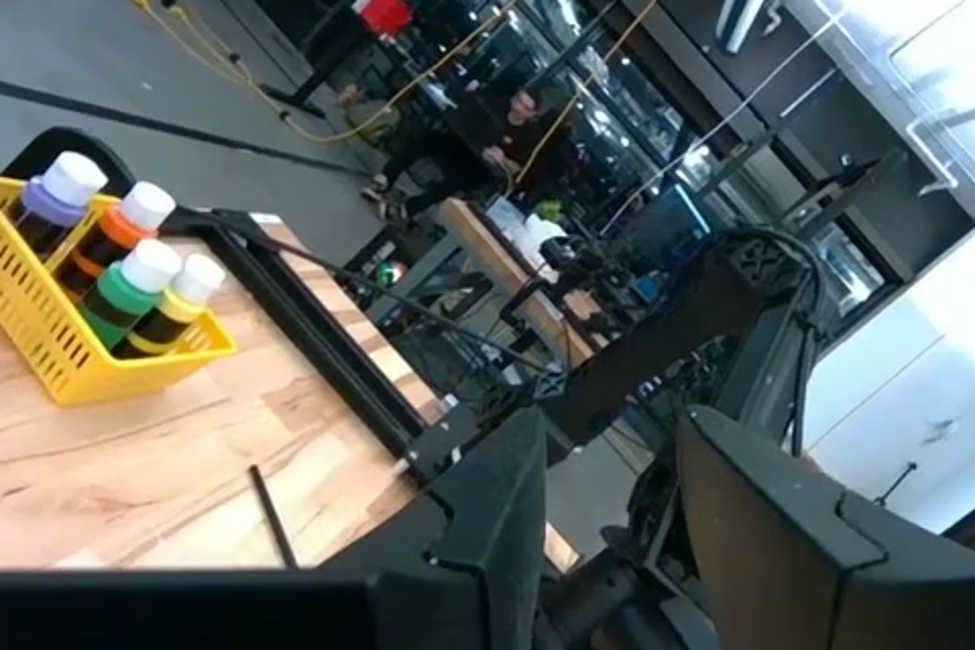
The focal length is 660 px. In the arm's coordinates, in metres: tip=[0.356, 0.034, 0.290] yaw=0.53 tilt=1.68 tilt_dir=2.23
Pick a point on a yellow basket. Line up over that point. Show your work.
Yellow basket: pixel (76, 367)
Spot straight below the gripper: below the picture
Offset right in the picture ≈ -0.160 m
Offset up in the picture ≈ 0.270 m
Picture right, in the arm's axes = (cos(yaw), sin(yaw)) = (cos(0.53), sin(0.53)) = (0.863, 0.506)
Picture up, in the arm's axes = (-sin(yaw), cos(yaw)) = (-0.506, 0.863)
Move = offset right × picture right + offset up × picture up = -0.160 × (0.863, 0.506) + 0.270 × (-0.506, 0.863) = (-0.275, 0.152) m
Target = tip + move = (0.356, 0.034) + (-0.275, 0.152) = (0.081, 0.186) m
Distance to move = √((-0.275)² + 0.152²) = 0.314 m
Lined up to begin with (within 0.02 m)? 0.314 ≥ 0.02, so no
